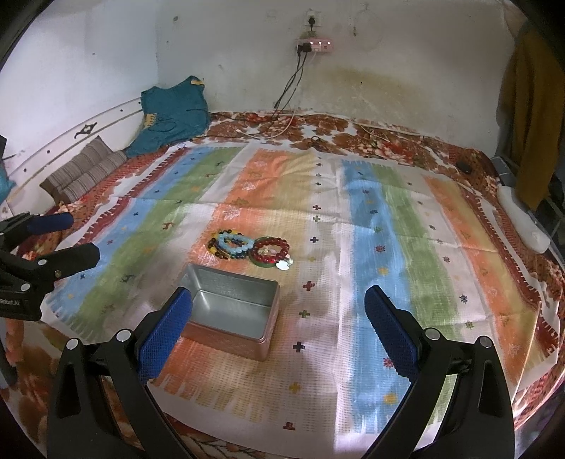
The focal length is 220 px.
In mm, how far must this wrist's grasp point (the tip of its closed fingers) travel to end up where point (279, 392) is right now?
184

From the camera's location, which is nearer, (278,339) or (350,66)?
(278,339)

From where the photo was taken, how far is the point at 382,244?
0.430 meters

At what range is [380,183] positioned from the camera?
2.078 ft

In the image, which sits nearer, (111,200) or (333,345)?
(333,345)

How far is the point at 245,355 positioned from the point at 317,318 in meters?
0.118

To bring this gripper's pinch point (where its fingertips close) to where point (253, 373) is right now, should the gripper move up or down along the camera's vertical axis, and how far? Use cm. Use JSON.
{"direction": "down", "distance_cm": 15.0}

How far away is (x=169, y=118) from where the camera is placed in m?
0.891

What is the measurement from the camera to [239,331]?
0.945 ft

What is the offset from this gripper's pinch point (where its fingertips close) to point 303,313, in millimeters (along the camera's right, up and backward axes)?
(31, -87, -181)

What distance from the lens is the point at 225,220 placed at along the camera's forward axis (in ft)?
1.586

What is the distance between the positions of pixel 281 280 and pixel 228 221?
0.195 meters

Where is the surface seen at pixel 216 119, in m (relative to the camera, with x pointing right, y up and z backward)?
(-0.350, 0.603, -1.024)

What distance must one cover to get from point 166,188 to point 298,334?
55.3 centimetres

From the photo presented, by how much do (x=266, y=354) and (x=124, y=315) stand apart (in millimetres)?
246

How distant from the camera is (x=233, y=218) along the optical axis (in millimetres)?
483

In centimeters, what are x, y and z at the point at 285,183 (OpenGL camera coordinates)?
(0.9, 13.3, -60.3)

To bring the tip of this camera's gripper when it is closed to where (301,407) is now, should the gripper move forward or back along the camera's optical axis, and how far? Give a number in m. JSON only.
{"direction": "forward", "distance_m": 0.067}

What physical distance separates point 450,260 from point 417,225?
13.2 centimetres

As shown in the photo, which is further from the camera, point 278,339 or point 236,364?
point 278,339

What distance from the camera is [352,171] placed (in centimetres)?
68.6

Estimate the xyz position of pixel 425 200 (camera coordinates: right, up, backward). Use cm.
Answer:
(46.6, 10.1, -58.9)

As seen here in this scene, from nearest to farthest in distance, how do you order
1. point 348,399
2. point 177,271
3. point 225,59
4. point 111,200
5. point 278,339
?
point 348,399
point 278,339
point 177,271
point 111,200
point 225,59

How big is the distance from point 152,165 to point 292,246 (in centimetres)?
66.6

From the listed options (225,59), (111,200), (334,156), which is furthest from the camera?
(225,59)

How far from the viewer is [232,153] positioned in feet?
2.480

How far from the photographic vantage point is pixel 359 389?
21.9 centimetres
